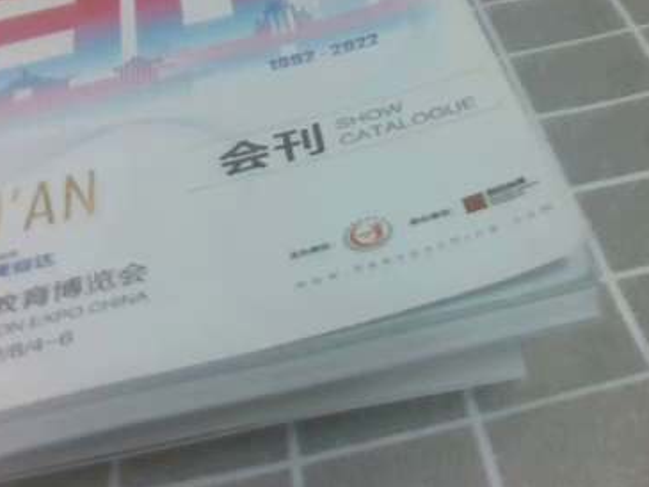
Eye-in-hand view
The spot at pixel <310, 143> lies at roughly 28.0 centimeters from the camera.
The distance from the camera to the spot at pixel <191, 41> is 32.9 centimeters.
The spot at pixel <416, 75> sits 29.2 centimeters from the camera.
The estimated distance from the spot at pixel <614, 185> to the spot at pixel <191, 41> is 13.7 centimeters.
